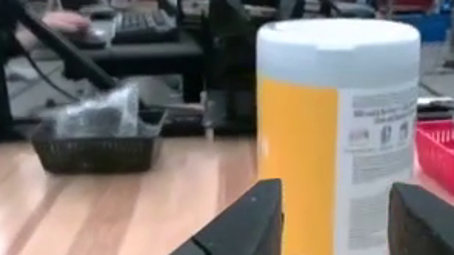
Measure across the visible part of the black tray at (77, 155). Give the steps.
Physical size ≈ 14.9 cm
Edge pixels: (35, 153), (159, 139)
Size in pixels = sqrt((159 - 35)^2 + (153 - 139)^2) = 125 px
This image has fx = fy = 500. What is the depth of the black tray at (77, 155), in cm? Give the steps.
Depth = focal length * physical size / size in pixels = 500 * 14.9 / 125 = 59.6 cm
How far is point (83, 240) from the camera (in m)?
0.47
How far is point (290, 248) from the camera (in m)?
0.33
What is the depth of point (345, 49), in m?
0.28
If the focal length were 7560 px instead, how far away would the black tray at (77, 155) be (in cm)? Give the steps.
Depth = focal length * physical size / size in pixels = 7560 * 14.9 / 125 = 901.2 cm
